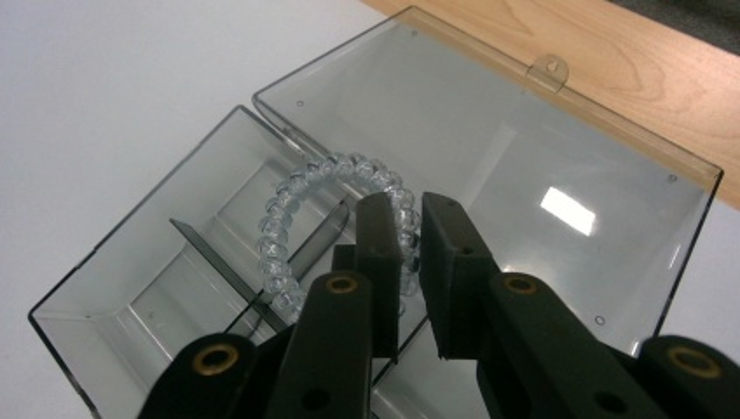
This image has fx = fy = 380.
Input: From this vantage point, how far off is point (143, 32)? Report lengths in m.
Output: 0.254
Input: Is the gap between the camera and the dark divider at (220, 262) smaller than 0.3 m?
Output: yes
